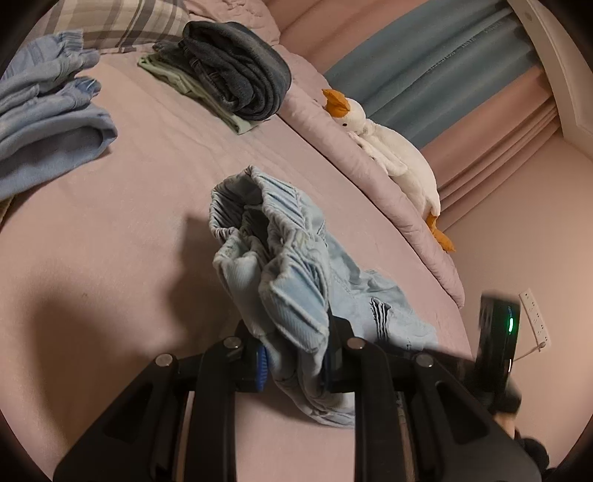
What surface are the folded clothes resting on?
A bed with a pink sheet

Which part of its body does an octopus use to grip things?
The suckers on its arms

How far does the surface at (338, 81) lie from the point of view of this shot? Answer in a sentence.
The distance between the lens and the surface at (338, 81) is 1000 millimeters.

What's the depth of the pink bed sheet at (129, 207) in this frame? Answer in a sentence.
Looking through the camera, the pink bed sheet at (129, 207) is about 138 millimeters away.

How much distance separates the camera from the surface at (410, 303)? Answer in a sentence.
Looking through the camera, the surface at (410, 303) is about 428 millimeters away.

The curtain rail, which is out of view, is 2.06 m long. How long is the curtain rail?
The curtain rail is 2.06 m long.

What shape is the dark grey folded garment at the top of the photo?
It is rolled or folded into a rounded bundle.

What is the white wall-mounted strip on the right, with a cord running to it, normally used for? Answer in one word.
Power

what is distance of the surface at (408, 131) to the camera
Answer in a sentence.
The scene depth at the surface at (408, 131) is 1136 millimeters.

